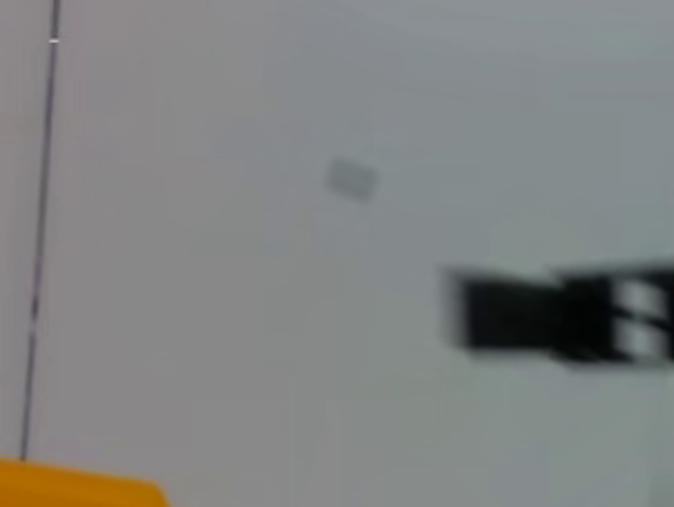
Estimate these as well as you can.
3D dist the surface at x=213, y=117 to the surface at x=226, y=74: 2.7 cm
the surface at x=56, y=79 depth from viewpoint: 87.1 cm
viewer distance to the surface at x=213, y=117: 85.2 cm
